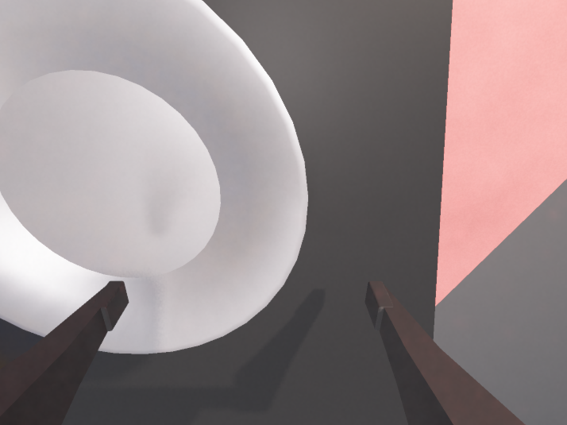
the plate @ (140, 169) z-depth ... 13 centimeters.
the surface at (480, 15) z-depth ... 11 centimeters.
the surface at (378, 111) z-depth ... 13 centimeters.
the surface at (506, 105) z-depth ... 13 centimeters.
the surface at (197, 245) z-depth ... 15 centimeters.
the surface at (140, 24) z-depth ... 10 centimeters.
